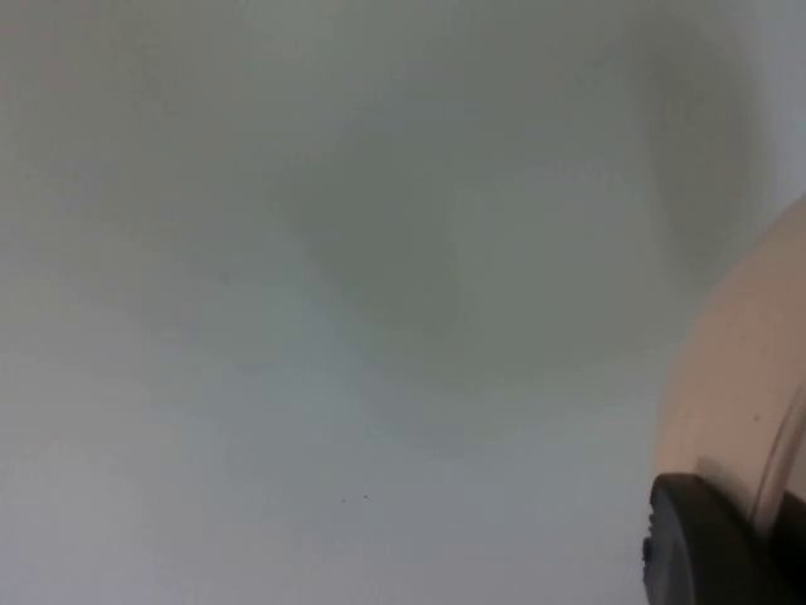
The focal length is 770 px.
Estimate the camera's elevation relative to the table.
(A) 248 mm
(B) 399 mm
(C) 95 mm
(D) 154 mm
(A) 248 mm

